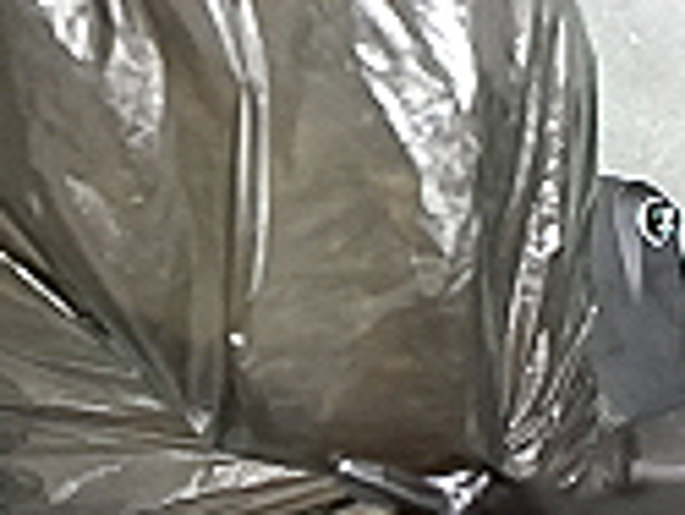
What's the distance to point (616, 73) from the camera position, in centimetres? Digits only.
98.9

point (304, 473) vs point (643, 161), which is further away
point (643, 161)

Who's farther from the camera here, point (665, 221) or point (654, 24)?
point (654, 24)

what is distance of point (227, 457) to the camera
I need it in centimetres. Digits only.
15.1

